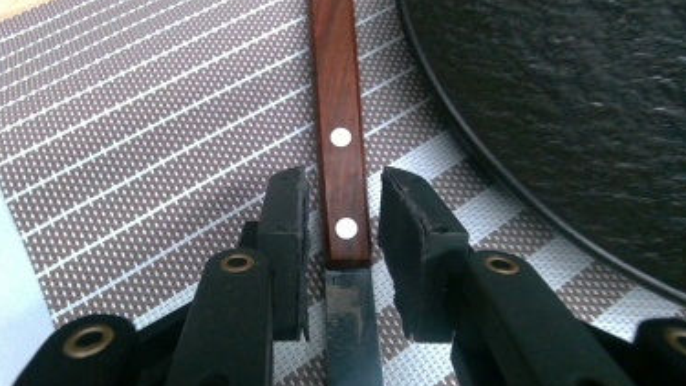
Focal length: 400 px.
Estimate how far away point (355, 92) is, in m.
0.122
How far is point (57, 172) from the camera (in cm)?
12.1
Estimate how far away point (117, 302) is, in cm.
10.8
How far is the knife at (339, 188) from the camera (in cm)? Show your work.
Real size ~ 1.2 cm
Opposite edges: (321, 190), (365, 187)
Size in pixels = sqrt((365 - 321)**2 + (190 - 187)**2) = 44 px
Depth = focal length * real size / size in pixels = 400 * 1.2 / 44 = 10.9 cm
